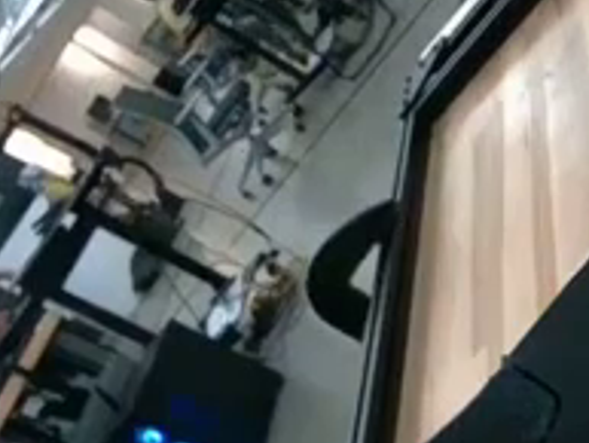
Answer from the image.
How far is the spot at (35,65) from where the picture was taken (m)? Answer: 5.23m
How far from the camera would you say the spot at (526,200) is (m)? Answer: 0.57m
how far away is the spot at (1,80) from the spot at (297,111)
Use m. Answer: 1.48m
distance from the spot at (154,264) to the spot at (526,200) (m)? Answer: 4.68m
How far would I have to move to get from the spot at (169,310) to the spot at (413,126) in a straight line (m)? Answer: 4.33m
